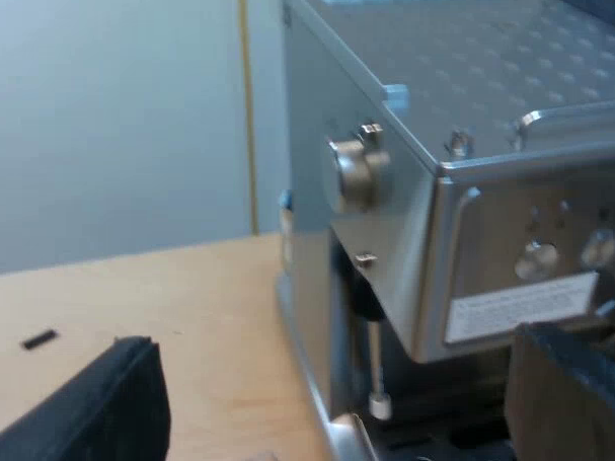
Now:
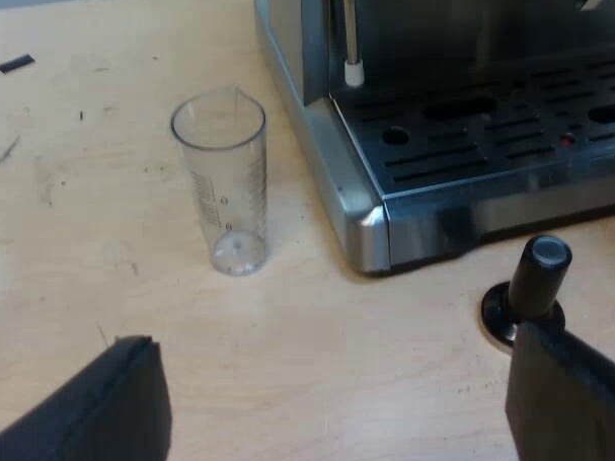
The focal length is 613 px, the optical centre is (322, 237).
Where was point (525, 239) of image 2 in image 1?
out of view
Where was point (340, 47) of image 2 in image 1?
[367, 377]
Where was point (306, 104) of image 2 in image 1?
[331, 420]
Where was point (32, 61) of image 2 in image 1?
[57, 335]
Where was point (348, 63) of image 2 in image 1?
[373, 398]
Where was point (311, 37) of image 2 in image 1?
[339, 370]
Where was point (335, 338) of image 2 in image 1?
out of view
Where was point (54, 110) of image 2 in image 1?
hidden
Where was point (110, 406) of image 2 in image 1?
on the gripper
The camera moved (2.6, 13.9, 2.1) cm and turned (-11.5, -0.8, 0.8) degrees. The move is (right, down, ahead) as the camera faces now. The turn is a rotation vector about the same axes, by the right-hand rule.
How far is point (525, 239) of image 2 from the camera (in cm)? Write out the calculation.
Match in image 1: out of view, so can't triangulate
Estimated depth: about 42.9 cm
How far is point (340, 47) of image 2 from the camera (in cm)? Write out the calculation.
Match in image 1: (367, 377)
Lens distortion: small
Corrected for the turn = (367, 377) rotated by (11.5, 0.8, -0.8) degrees = (375, 251)
Parallax in y = 251 - 47 = 204 px
Pixels from centre = 251 - 237 = 14 px
Depth = (focal length * move down - pixels from centre * move ahead) / parallax = (613 * 13.9 - 14 * 2.1) / 204 = (8520.7 - 29.4) / 204 = 8491.3 / 204 = 41.6 cm
